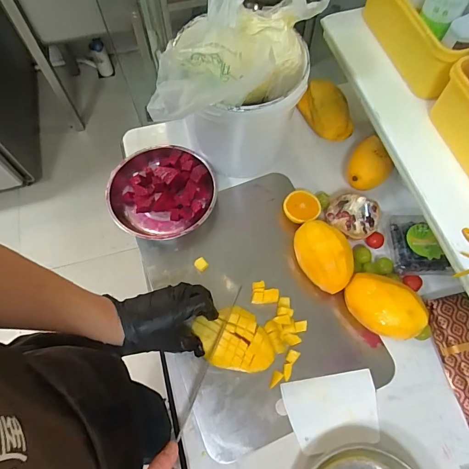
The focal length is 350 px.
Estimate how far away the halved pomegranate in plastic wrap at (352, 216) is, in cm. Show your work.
Edges: (324, 216), (379, 216)
Actual span ≈ 9.3 cm
Apparent span = 379 - 324 = 55 px
Distance from the camera = focal length * actual span / apparent span = 350 * 9.3 / 55 = 59.2 cm
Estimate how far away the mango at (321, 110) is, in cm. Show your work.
Edges: (325, 79), (325, 139)
Actual span ≈ 11.4 cm
Apparent span = 139 - 79 = 60 px
Distance from the camera = focal length * actual span / apparent span = 350 * 11.4 / 60 = 66.5 cm
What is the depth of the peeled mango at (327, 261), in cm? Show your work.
Edges: (324, 221), (324, 292)
Actual span ≈ 11.3 cm
Apparent span = 292 - 221 = 71 px
Distance from the camera = focal length * actual span / apparent span = 350 * 11.3 / 71 = 55.7 cm
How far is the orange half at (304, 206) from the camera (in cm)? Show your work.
Edges: (282, 206), (321, 206)
Actual span ≈ 6.8 cm
Apparent span = 321 - 282 = 39 px
Distance from the camera = focal length * actual span / apparent span = 350 * 6.8 / 39 = 61.0 cm
